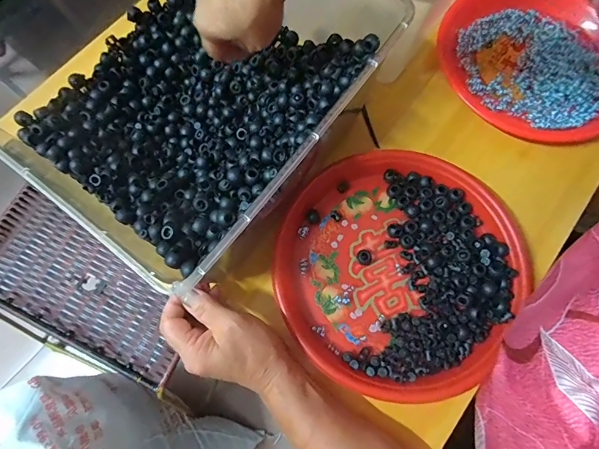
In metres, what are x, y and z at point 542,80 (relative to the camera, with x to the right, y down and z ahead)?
(0.288, -0.171, 0.438)

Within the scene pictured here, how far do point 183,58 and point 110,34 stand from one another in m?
0.078

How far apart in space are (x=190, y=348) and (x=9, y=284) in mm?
458

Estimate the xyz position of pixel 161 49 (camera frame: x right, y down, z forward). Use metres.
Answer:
(-0.155, -0.196, 0.415)

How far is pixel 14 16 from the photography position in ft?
3.260

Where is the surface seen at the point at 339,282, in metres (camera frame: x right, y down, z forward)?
(0.040, 0.058, 0.373)

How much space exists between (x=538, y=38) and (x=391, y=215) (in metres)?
0.310

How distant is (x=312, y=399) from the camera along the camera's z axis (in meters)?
0.306

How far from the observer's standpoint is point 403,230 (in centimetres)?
38.3

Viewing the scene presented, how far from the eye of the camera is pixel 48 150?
0.360 meters

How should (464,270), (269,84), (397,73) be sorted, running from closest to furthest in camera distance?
(464,270)
(269,84)
(397,73)

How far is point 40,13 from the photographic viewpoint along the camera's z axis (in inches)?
39.39

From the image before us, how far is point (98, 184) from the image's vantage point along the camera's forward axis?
0.365 meters

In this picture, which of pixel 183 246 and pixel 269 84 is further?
pixel 269 84

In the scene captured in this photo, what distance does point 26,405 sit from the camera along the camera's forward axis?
49.3 cm

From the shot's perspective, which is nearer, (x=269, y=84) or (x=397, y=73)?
(x=269, y=84)

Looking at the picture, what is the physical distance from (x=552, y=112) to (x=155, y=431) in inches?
28.00

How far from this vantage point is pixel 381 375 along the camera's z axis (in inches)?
13.24

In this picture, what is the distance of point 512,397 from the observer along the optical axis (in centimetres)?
28.6

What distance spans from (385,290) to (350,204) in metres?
0.098

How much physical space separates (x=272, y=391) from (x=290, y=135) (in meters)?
0.226

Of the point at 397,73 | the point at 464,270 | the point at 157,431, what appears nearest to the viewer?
the point at 464,270

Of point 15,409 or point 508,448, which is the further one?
point 15,409
